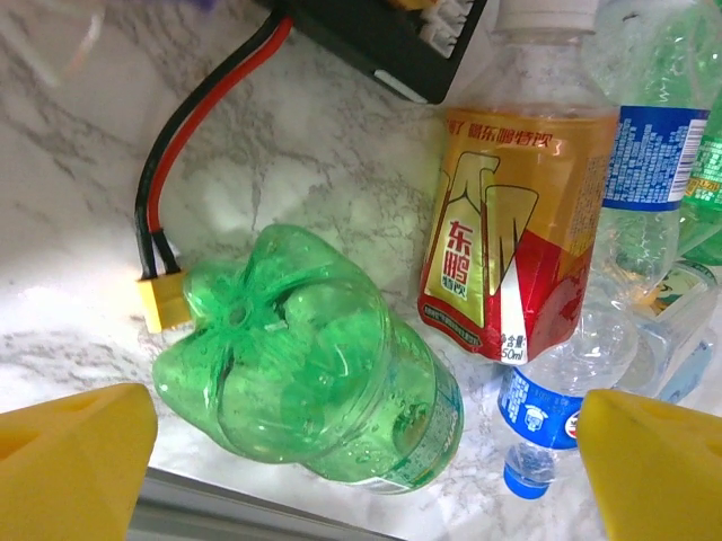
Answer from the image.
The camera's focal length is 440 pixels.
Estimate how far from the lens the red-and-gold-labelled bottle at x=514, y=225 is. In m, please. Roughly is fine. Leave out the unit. 0.15
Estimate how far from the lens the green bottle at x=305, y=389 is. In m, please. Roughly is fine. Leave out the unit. 0.11
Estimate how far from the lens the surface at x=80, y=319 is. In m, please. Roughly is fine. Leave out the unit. 0.13
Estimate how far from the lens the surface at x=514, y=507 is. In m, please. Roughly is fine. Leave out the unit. 0.39
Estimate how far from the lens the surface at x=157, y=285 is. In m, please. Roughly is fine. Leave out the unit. 0.13
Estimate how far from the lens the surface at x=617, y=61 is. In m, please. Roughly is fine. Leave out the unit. 0.18
